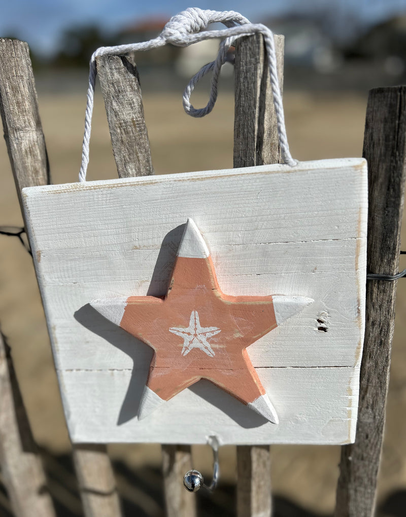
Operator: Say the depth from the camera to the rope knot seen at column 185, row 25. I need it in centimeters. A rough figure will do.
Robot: The rope knot seen at column 185, row 25 sits about 44 centimeters away.
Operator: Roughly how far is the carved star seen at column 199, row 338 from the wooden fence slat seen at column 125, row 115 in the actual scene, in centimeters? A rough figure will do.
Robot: Straight line: 19 centimeters.
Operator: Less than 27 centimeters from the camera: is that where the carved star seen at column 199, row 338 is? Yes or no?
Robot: no
